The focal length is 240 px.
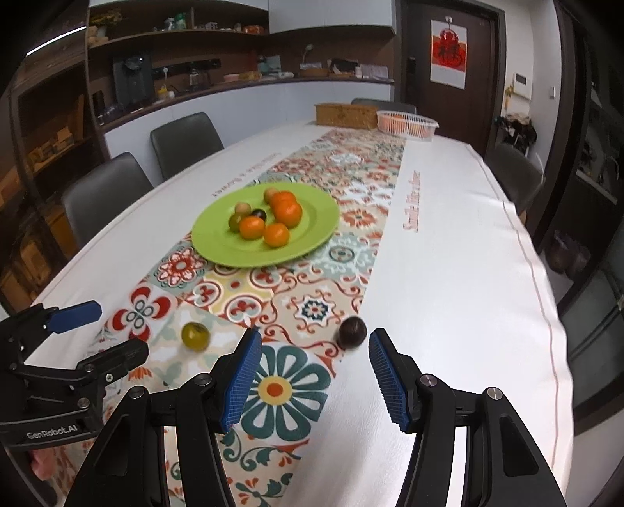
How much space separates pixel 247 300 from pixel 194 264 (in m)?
0.11

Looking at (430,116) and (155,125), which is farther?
(430,116)

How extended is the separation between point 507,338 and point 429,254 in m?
0.15

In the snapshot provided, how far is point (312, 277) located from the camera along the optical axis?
10.97 inches

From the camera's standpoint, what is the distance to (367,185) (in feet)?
1.48

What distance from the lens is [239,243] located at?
1.053 ft

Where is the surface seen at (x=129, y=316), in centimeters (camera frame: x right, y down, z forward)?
(-23.9, 6.1, 23.7)

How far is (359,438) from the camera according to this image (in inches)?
6.00

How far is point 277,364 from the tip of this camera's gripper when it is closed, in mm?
95

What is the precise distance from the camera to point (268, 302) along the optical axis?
0.829ft

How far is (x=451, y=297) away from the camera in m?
0.25

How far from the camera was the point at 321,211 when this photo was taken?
0.35 m

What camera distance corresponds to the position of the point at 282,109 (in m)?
1.72

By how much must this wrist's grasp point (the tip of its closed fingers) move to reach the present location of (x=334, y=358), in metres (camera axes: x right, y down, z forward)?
(0.016, 0.045, 0.076)

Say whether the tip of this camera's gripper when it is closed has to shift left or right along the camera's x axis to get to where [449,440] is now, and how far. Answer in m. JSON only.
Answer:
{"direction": "right", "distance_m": 0.037}

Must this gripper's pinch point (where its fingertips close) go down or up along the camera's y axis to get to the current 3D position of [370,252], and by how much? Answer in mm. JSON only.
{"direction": "up", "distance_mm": 58}

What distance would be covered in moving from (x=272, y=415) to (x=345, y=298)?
0.14 m

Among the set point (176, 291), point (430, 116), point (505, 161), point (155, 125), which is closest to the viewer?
point (176, 291)

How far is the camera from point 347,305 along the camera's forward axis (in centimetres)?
24.7

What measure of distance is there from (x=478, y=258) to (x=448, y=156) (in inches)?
21.14

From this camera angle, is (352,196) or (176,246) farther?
(352,196)

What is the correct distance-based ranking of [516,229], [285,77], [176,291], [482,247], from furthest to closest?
[285,77]
[516,229]
[482,247]
[176,291]

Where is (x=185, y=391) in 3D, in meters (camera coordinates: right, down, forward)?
(-0.046, 0.043, 0.068)

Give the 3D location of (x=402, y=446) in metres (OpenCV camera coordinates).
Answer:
(0.069, 0.141, 0.143)

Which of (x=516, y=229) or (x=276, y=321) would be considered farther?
(x=516, y=229)

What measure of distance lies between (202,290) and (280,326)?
0.11 m

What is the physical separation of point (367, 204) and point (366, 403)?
31.6 centimetres
